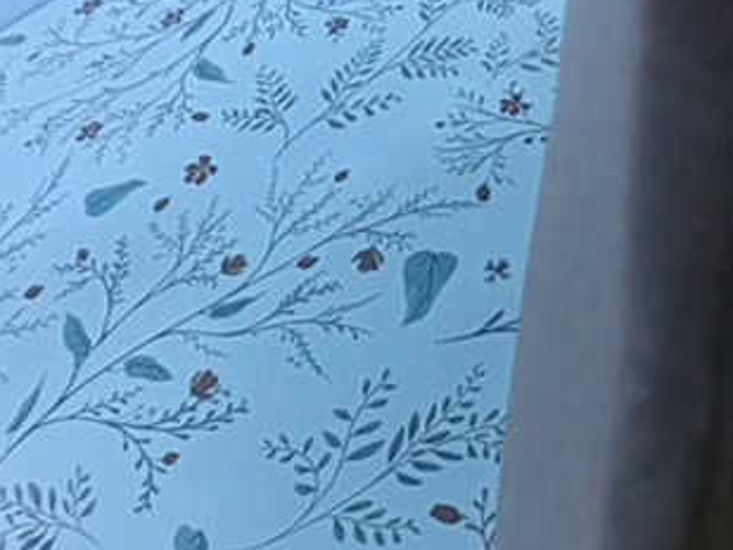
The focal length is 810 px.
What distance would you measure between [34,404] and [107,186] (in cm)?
11.2

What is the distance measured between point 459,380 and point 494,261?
0.05 meters

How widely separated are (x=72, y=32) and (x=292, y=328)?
0.28 m

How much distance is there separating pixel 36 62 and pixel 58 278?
17.7cm

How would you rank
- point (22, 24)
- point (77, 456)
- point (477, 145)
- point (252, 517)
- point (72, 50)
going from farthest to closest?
point (22, 24) → point (72, 50) → point (477, 145) → point (77, 456) → point (252, 517)

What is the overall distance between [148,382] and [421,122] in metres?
0.16

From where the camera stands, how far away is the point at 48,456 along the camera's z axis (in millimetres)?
290

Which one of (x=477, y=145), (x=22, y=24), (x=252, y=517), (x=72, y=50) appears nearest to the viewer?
(x=252, y=517)

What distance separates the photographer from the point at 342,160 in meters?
0.34

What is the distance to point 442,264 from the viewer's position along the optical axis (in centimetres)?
30.0

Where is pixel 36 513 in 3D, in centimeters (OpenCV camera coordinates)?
(-12.4, 8.8, 27.7)

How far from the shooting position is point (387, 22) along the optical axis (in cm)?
39.2

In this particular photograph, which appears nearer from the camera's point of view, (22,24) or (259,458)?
(259,458)

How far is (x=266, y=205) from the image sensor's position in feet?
1.11

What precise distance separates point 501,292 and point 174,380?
0.411ft

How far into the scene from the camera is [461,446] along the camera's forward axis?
0.842 ft

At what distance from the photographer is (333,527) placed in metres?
0.25

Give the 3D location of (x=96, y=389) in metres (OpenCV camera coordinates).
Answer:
(-0.106, 0.045, 0.303)

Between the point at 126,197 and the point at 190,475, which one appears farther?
the point at 126,197

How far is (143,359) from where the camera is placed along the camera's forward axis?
1.004ft

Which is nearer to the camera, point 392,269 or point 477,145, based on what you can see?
point 392,269

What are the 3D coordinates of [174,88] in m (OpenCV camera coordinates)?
(-0.100, -0.093, 0.400)

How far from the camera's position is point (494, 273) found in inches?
11.48
